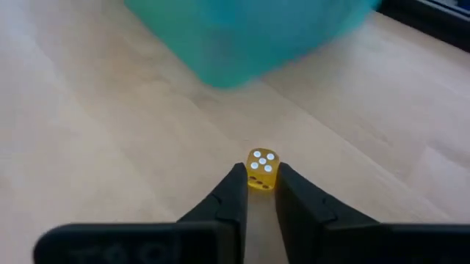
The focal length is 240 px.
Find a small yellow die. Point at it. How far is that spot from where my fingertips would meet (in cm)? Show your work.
Where the fingertips would meet: pixel (259, 172), depth ≈ 10.9 cm
Small yellow die: pixel (261, 168), depth ≈ 10.0 cm
Forward = object depth - fingertip depth = 10.0 - 10.9 = -0.9 cm
Right of the fingertips ≈ 0.0 cm
Down from the fingertips ≈ -0.3 cm
Distance = √(forward² + right² + down²) = √((-0.9)² + 0.0² + (-0.3)²) = 0.9 cm
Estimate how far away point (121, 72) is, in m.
0.152
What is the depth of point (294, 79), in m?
0.162
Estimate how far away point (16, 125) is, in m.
0.122
